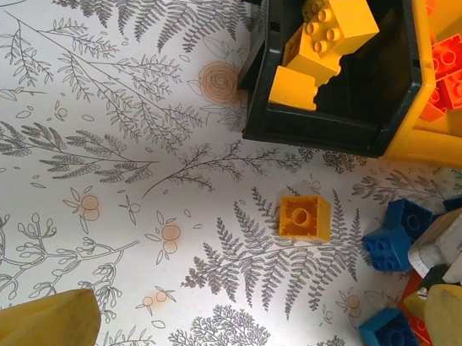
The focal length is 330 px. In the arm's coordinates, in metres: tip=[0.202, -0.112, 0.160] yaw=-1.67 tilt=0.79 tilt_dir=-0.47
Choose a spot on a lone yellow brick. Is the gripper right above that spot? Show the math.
Lone yellow brick: pixel (304, 216)
Spot straight below the gripper: (187, 286)
Offset right in the image ≈ 0.083 m
Offset up in the image ≈ 0.049 m
Image right, in the arm's axes = (cos(yaw), sin(yaw)) = (cos(-1.67), sin(-1.67)) = (-0.099, -0.995)
Image up, in the arm's axes = (-sin(yaw), cos(yaw)) = (0.995, -0.099)
Move = offset right * image right + offset up * image up = 0.083 * (-0.099, -0.995) + 0.049 * (0.995, -0.099) = (0.041, -0.087) m
Target = tip + move = (0.202, -0.112) + (0.041, -0.087) = (0.243, -0.199) m
Length of the move = sqrt(0.041^2 + (-0.087)^2) = 0.096 m
Lined up (within 0.02 m)? 0.096 >= 0.02, so no
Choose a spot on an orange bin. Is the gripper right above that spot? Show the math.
Orange bin: pixel (455, 143)
Spot straight below the gripper: (187, 286)
Offset right in the image ≈ 0.217 m
Offset up in the image ≈ 0.113 m
Image right, in the arm's axes = (cos(yaw), sin(yaw)) = (cos(-1.67), sin(-1.67)) = (-0.099, -0.995)
Image up, in the arm's axes = (-sin(yaw), cos(yaw)) = (0.995, -0.099)
Move = offset right * image right + offset up * image up = 0.217 * (-0.099, -0.995) + 0.113 * (0.995, -0.099) = (0.091, -0.227) m
Target = tip + move = (0.202, -0.112) + (0.091, -0.227) = (0.293, -0.339) m
Length of the move = sqrt(0.091^2 + (-0.227)^2) = 0.245 m
Lined up (within 0.02 m)? 0.245 >= 0.02, so no
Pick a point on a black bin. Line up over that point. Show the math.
Black bin: pixel (328, 127)
Spot straight below the gripper: (187, 286)
Offset right in the image ≈ 0.095 m
Offset up in the image ≈ 0.114 m
Image right, in the arm's axes = (cos(yaw), sin(yaw)) = (cos(-1.67), sin(-1.67)) = (-0.099, -0.995)
Image up, in the arm's axes = (-sin(yaw), cos(yaw)) = (0.995, -0.099)
Move = offset right * image right + offset up * image up = 0.095 * (-0.099, -0.995) + 0.114 * (0.995, -0.099) = (0.104, -0.106) m
Target = tip + move = (0.202, -0.112) + (0.104, -0.106) = (0.306, -0.218) m
Length of the move = sqrt(0.104^2 + (-0.106)^2) = 0.148 m
Lined up to begin with (within 0.02 m)? 0.148 >= 0.02, so no
